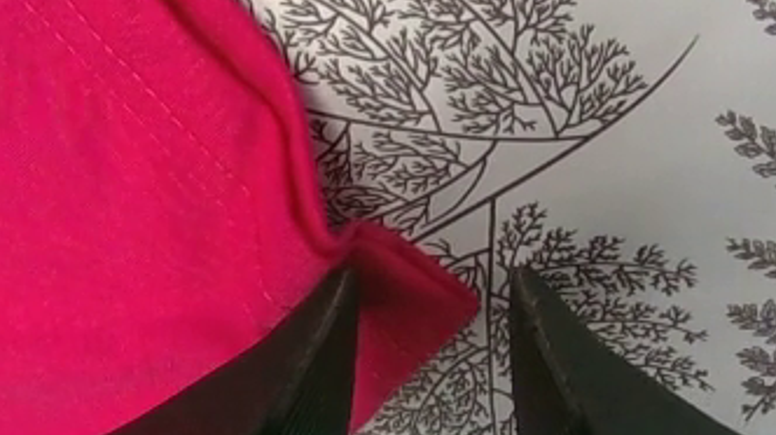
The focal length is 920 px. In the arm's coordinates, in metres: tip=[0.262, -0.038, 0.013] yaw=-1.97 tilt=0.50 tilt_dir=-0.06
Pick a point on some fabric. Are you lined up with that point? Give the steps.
Fabric: pixel (5, 195)
Spot straight below the gripper: (436, 278)
Error right in the picture ≈ -0.077 m
Error up in the picture ≈ 0.009 m
Picture right, in the arm's axes = (cos(yaw), sin(yaw)) = (cos(-1.97), sin(-1.97)) = (-0.389, -0.921)
Picture up, in the arm's axes = (-sin(yaw), cos(yaw)) = (0.921, -0.389)
Move = error right × picture right + error up × picture up = -0.077 × (-0.389, -0.921) + 0.009 × (0.921, -0.389) = (0.038, 0.067) m
New position = tip + move = (0.262, -0.038) + (0.038, 0.067) = (0.300, 0.029) m
Distance to move = √(0.038² + 0.067²) = 0.077 m
Lined up (within 0.02 m)? 0.077 ≥ 0.02, so no
